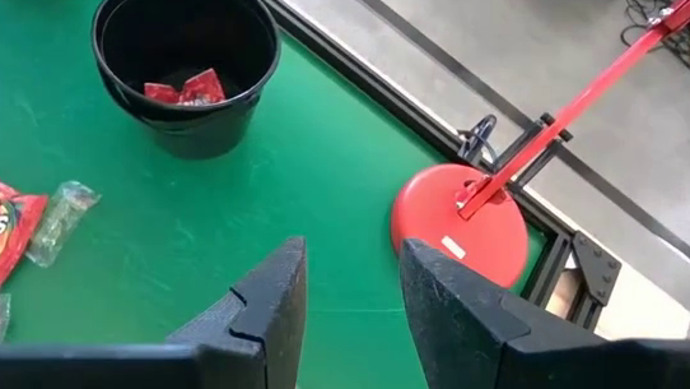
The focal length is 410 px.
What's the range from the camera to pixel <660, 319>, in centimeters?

48.1

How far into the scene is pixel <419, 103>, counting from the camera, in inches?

20.0

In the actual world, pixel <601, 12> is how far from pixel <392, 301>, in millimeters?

2490

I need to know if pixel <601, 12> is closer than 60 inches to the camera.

nope

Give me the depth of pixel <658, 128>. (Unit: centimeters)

197.5

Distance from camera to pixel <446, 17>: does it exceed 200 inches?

nope

